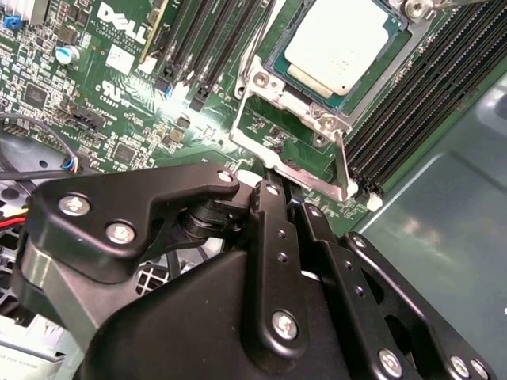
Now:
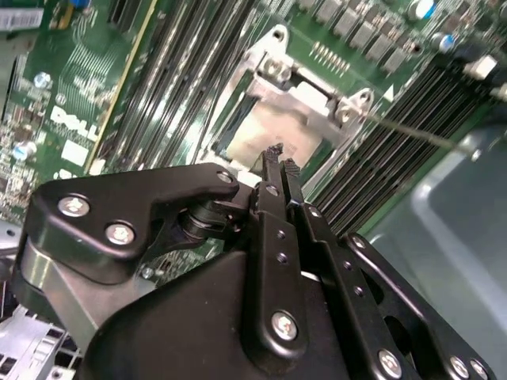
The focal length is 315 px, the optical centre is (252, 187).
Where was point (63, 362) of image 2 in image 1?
hidden
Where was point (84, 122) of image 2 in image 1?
[132, 22]
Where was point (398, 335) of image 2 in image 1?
on the gripper
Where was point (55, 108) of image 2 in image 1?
[103, 4]
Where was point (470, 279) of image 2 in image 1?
out of view
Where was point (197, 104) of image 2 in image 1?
out of view
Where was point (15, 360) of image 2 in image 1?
hidden
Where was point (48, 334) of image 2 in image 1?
hidden
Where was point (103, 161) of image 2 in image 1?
[154, 60]
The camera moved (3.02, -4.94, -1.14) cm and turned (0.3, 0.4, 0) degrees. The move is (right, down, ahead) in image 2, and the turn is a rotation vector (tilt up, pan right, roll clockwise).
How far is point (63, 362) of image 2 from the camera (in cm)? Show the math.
Same point in image 1: hidden, so can't triangulate
Depth: about 22.0 cm
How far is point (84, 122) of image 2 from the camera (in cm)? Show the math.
Same point in image 1: (132, 22)
Lens distortion: small
With the camera's turn undone = (132, 22) rotated by (-0.3, -0.4, 0) degrees = (130, 24)
Parallax in y = 24 - 122 = -98 px
Pixels from centre = 24 - 187 = -163 px
Depth = (focal length * move down - pixels from centre * move ahead) / parallax = (315 * (-4.94) - (-163) * (-1.14)) / (-98) = (-1556.1 - 185.82) / (-98) = -1741.92 / (-98) = 17.8 cm
